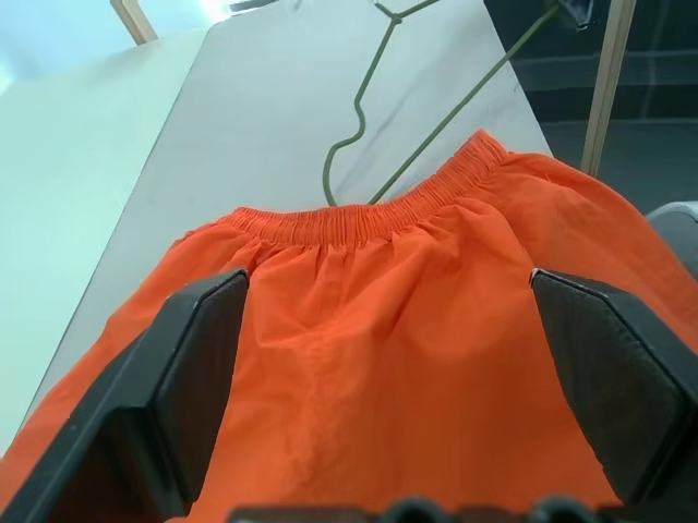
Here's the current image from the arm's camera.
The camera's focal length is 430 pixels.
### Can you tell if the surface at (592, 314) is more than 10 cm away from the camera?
no

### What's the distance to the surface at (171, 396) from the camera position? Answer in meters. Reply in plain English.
The distance from the camera to the surface at (171, 396) is 0.064 m.

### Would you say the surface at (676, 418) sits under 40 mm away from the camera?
no

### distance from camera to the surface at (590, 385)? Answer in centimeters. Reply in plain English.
The camera sees the surface at (590, 385) at a depth of 8.2 cm.

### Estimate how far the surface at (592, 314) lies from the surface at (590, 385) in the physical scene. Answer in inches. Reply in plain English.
In the real scene, the surface at (590, 385) and the surface at (592, 314) are separated by 0.5 in, point to point.

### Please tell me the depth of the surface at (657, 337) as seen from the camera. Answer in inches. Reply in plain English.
Seen from the camera, the surface at (657, 337) lies at a depth of 2.8 in.

